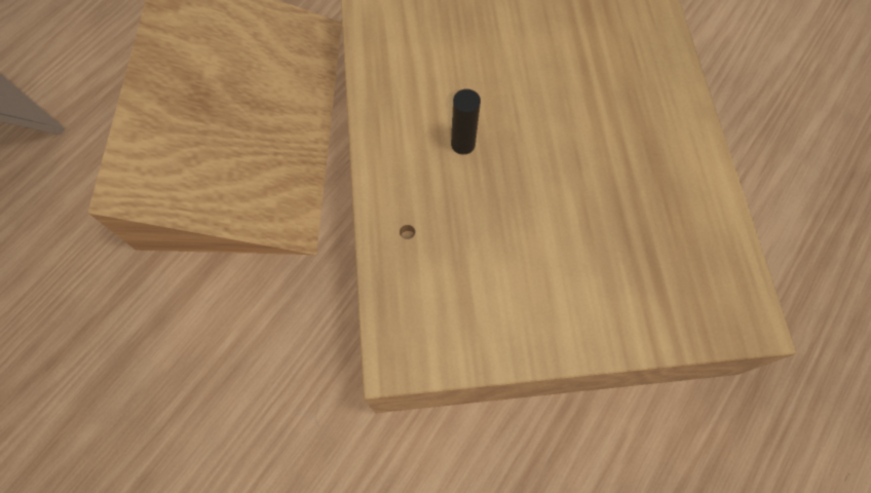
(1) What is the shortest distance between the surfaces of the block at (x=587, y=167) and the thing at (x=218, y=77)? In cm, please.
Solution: 0.6 cm
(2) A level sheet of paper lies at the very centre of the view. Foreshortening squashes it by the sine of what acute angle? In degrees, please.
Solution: 68 degrees
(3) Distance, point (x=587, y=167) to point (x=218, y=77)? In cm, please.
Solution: 17.4 cm
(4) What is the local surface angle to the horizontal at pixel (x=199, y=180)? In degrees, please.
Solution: 26 degrees
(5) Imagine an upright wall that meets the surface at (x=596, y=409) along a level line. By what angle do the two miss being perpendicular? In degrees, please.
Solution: 0 degrees
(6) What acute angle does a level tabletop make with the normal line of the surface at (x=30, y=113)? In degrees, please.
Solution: 27 degrees
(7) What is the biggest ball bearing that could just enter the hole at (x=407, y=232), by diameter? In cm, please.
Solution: 0.6 cm
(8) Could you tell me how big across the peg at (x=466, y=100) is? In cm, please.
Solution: 1.0 cm
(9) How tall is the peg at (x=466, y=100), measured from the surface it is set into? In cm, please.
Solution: 3.0 cm
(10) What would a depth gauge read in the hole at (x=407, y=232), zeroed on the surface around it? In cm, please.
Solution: 0.6 cm
